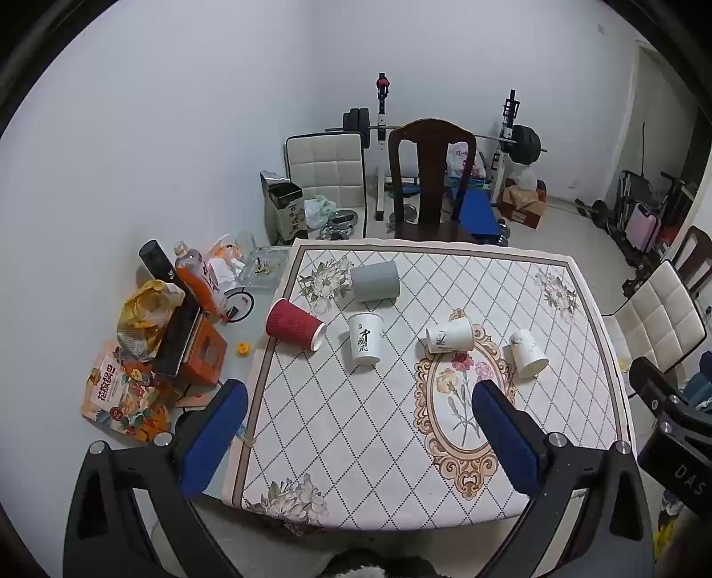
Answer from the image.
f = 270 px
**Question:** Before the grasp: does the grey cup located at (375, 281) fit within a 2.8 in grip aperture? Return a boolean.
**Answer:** False

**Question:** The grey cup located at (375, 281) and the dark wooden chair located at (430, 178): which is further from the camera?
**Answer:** The dark wooden chair

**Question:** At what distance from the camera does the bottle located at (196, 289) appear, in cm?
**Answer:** 55.0 cm

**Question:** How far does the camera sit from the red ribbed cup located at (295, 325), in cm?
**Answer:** 53.4 cm

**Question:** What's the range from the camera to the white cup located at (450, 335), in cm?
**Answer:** 51.0 cm

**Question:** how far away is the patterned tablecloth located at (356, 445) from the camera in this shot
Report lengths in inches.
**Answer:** 17.5 in

